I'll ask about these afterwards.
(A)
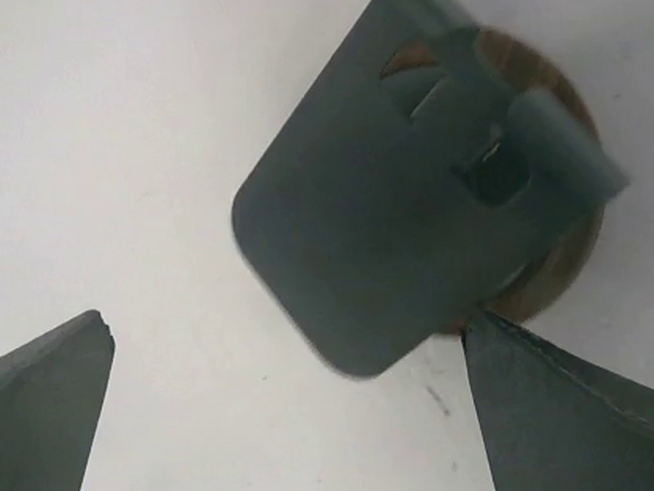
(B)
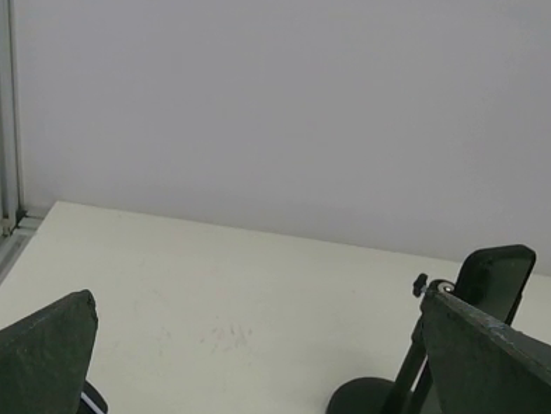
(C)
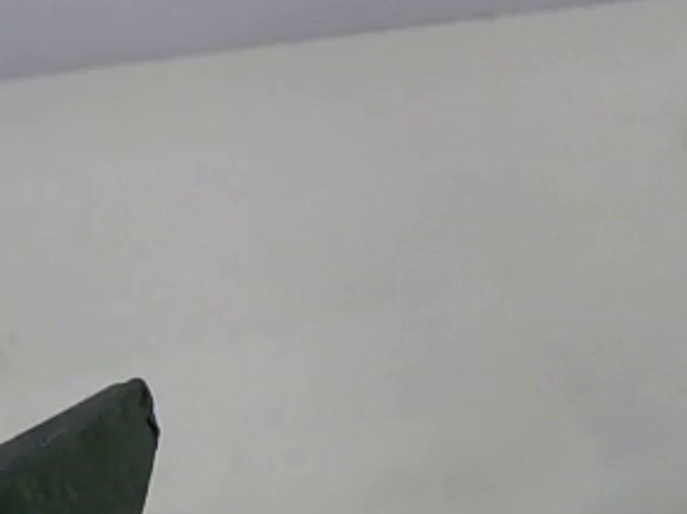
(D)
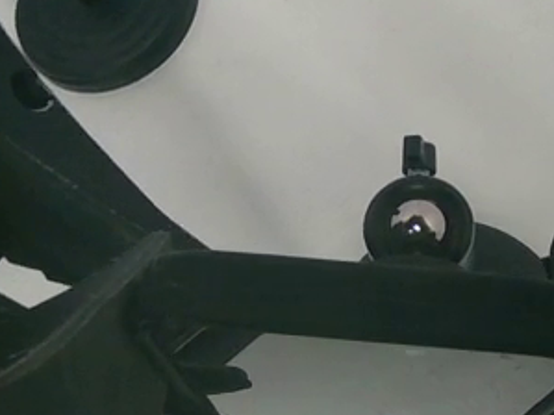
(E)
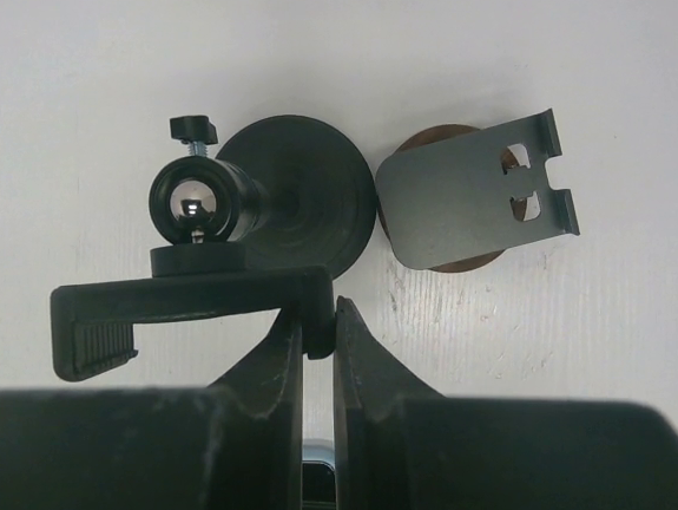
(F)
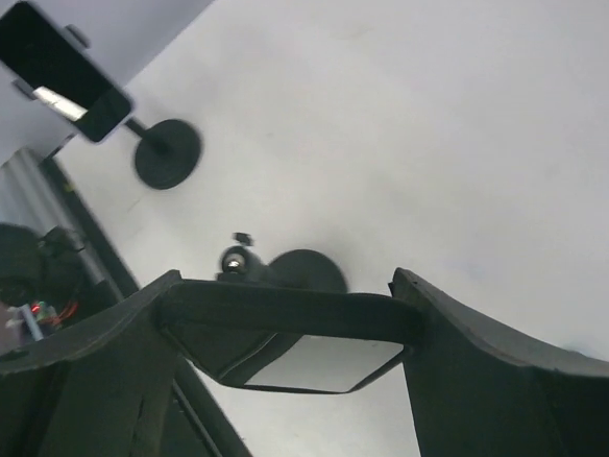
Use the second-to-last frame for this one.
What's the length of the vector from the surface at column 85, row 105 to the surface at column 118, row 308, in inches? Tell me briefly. Just about 10.0 inches.
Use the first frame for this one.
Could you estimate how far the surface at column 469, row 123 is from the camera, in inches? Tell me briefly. Looks like 5.5 inches.
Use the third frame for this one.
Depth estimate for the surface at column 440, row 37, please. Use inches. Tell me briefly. Close to 30.5 inches.
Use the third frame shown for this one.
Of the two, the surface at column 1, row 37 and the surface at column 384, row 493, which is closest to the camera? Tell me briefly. The surface at column 384, row 493.
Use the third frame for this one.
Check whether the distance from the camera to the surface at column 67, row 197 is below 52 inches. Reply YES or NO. YES
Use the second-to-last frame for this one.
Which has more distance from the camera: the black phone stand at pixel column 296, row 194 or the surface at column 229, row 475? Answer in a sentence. The black phone stand at pixel column 296, row 194 lies farther out.
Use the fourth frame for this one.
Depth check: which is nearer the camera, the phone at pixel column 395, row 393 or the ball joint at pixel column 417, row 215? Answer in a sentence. The phone is closer to the camera.
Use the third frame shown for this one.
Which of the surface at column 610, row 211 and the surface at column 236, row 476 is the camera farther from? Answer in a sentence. The more distant is the surface at column 610, row 211.
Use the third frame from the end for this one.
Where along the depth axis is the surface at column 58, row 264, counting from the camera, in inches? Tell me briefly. 7.4 inches or so.
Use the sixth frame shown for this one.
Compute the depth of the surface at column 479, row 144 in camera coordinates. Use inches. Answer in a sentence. It's about 18.5 inches away.
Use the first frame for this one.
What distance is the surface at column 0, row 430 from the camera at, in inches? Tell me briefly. Estimated at 3.6 inches.
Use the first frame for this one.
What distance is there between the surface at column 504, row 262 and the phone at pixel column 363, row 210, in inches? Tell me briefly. About 1.6 inches, straight-line.
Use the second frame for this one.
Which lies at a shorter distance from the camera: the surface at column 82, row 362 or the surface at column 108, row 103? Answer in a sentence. It looks like the surface at column 82, row 362 is nearer.
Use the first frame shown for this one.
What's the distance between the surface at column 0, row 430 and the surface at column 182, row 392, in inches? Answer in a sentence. It comes to 8.3 inches.
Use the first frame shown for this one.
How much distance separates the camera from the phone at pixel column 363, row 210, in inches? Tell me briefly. 6.5 inches from the camera.
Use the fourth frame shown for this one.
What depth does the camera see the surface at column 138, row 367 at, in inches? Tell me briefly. Somewhere near 4.7 inches.
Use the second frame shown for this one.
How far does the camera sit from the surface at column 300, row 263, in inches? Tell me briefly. Estimated at 29.3 inches.
